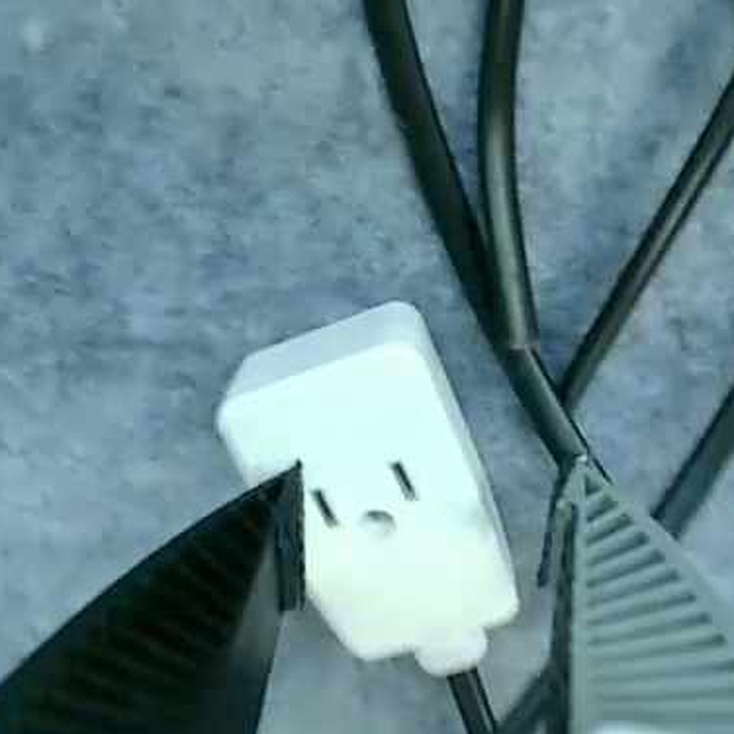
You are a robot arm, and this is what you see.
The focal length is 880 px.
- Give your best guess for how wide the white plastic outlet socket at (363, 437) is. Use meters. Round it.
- 0.03 m wide.
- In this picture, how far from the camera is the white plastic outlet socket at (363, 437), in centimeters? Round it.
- Roughly 12 cm from the viewpoint.
